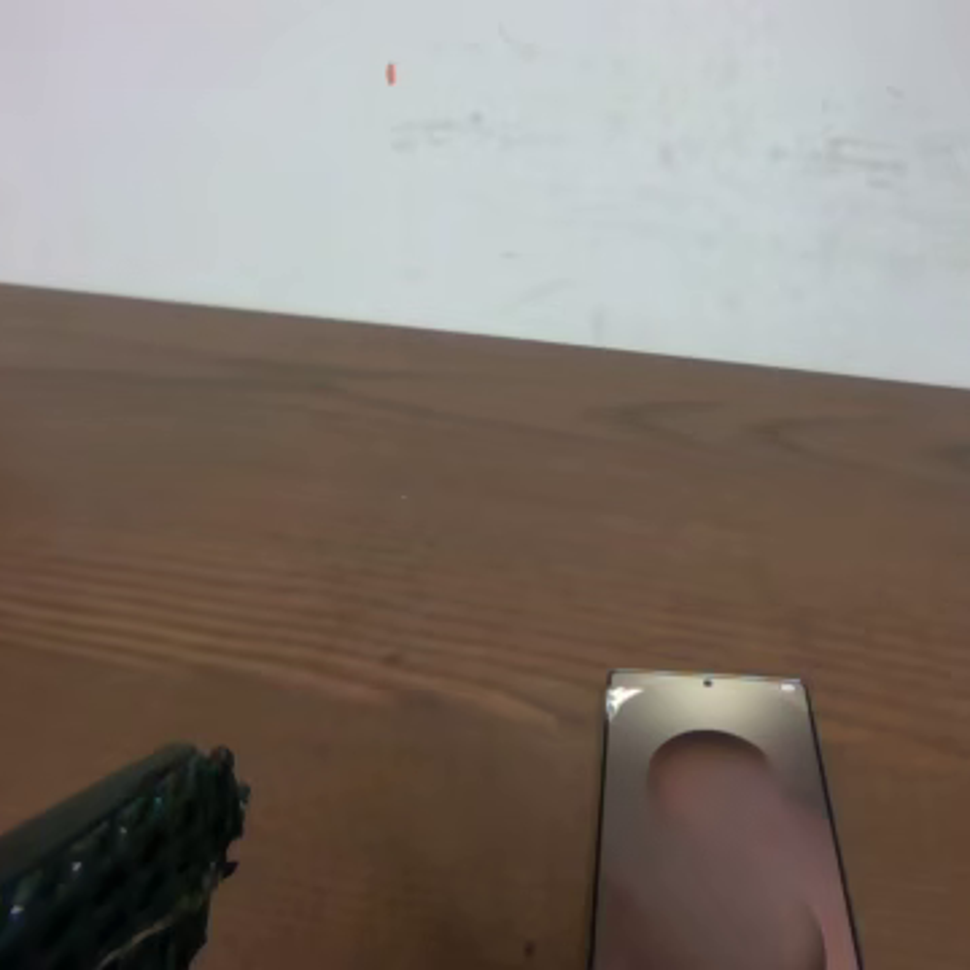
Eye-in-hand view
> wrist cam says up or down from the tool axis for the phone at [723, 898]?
Go down.
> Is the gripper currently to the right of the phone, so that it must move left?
no
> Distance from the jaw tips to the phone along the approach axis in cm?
Close to 11.2cm.
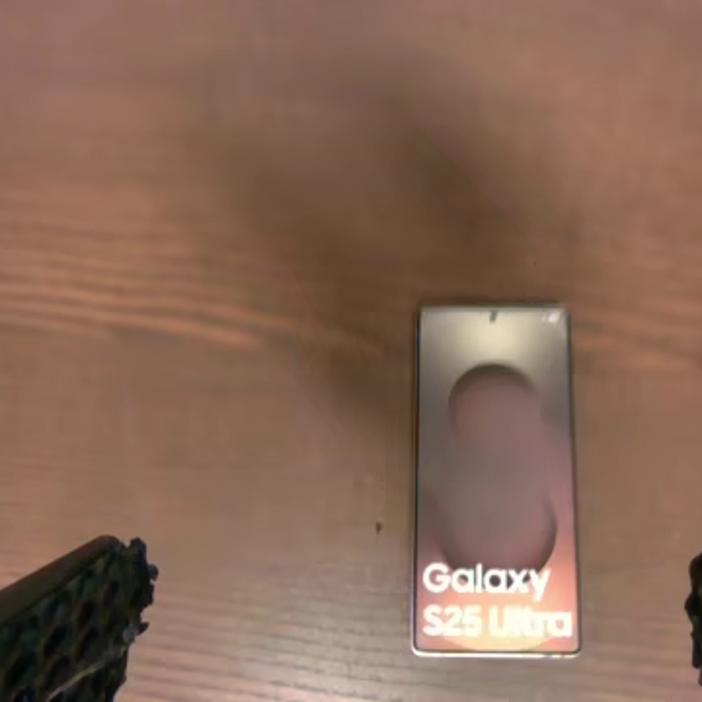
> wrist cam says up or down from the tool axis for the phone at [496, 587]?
Go down.
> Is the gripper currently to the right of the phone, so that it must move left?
no
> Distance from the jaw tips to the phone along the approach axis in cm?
Close to 13.9cm.
